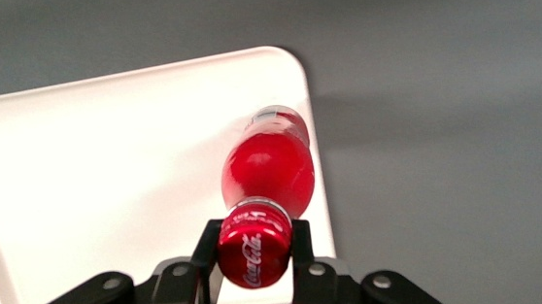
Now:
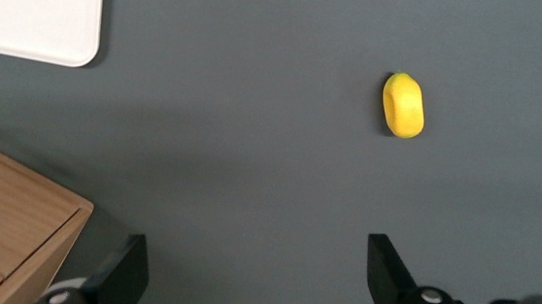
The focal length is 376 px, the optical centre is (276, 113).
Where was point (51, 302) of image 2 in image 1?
on the gripper
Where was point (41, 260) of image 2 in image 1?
out of view
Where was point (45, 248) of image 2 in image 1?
out of view
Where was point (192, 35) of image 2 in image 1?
[443, 214]
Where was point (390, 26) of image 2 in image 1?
out of view
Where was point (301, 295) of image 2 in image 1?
out of view
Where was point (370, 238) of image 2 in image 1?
on the gripper
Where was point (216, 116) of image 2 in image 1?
[496, 296]
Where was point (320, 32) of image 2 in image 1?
out of view
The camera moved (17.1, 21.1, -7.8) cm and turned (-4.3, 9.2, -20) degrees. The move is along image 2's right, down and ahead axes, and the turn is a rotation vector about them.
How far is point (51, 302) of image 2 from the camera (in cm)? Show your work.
In image 1: it moves with the camera, so can't triangulate
Depth by eye: about 9.4 cm
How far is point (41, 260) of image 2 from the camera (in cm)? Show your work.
In image 1: out of view, so can't triangulate
Depth by eye: about 41.1 cm
